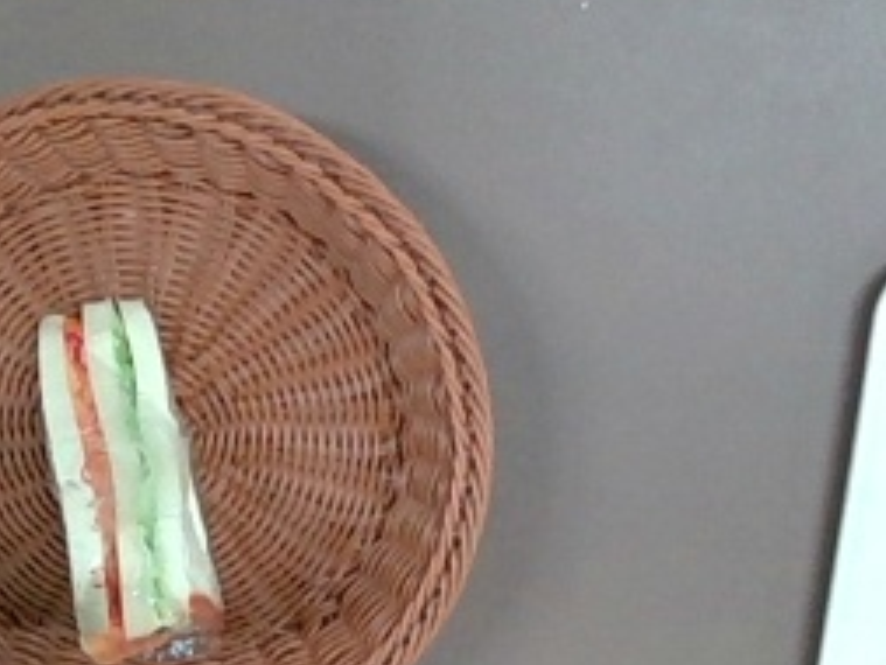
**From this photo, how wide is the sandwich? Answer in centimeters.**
5.0

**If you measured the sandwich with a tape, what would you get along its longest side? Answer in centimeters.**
14.8

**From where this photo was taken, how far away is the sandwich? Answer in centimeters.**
51.7

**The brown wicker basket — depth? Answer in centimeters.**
58.8

